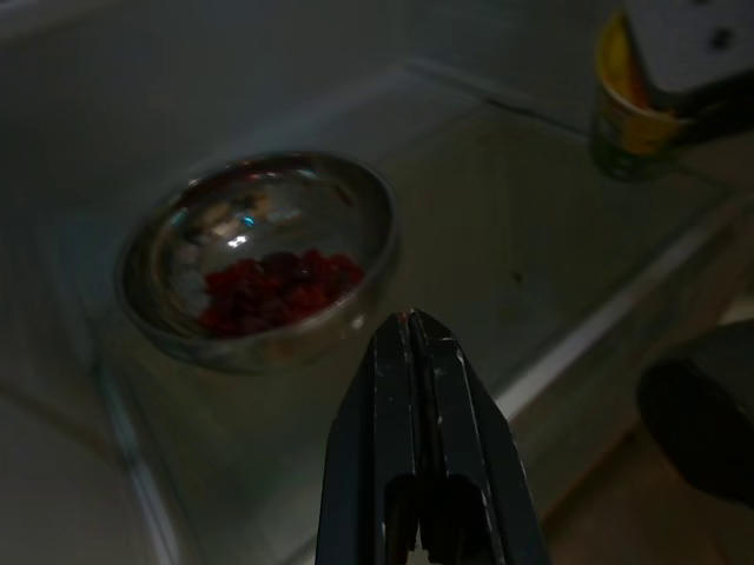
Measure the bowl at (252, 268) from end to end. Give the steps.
Actual size ≈ 15.9 cm
Edges: (132, 320), (395, 208)
Apparent size = sqrt((395 - 132)^2 + (320 - 208)^2) = 286 px
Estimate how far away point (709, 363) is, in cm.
26.6
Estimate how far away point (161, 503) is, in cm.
26.5
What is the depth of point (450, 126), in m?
0.481
